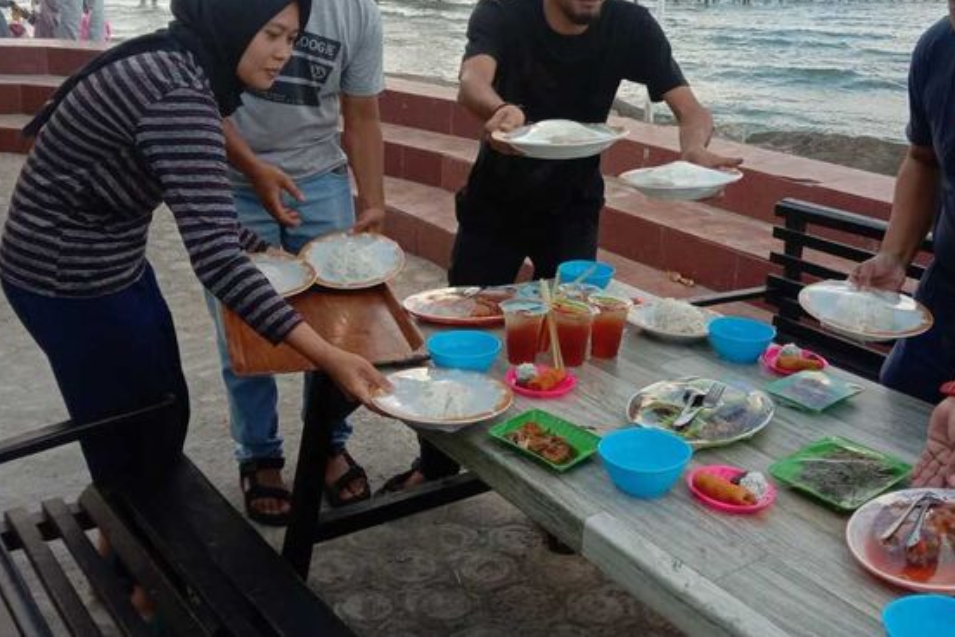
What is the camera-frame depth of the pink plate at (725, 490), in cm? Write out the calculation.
Opposite edges: (685, 479), (775, 500)
Real size across the line of sight ≈ 16.9 cm
Size in pixels = √((775 - 685)² + (500 - 479)²) = 92 px
Focal length ≈ 910 px
Depth = focal length · real size / size in pixels = 910 · 16.9 / 92 = 167.2 cm
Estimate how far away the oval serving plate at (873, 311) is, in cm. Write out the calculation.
Opposite edges: (797, 297), (931, 326)
Real size across the line of sight ≈ 34.4 cm
Size in pixels = √((931 - 797)² + (326 - 297)²) = 137 px
Depth = focal length · real size / size in pixels = 910 · 34.4 / 137 = 228.5 cm
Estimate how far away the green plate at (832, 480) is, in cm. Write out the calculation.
Opposite edges: (770, 473), (910, 467)
Real size across the line of sight ≈ 27.0 cm
Size in pixels = √((910 - 770)² + (473 - 467)²) = 140 px
Depth = focal length · real size / size in pixels = 910 · 27.0 / 140 = 175.5 cm
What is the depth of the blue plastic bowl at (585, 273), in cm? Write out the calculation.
Opposite edges: (557, 269), (613, 277)
Real size across the line of sight ≈ 16.5 cm
Size in pixels = √((613 - 557)² + (277 - 269)²) = 57 px
Depth = focal length · real size / size in pixels = 910 · 16.5 / 57 = 263.4 cm
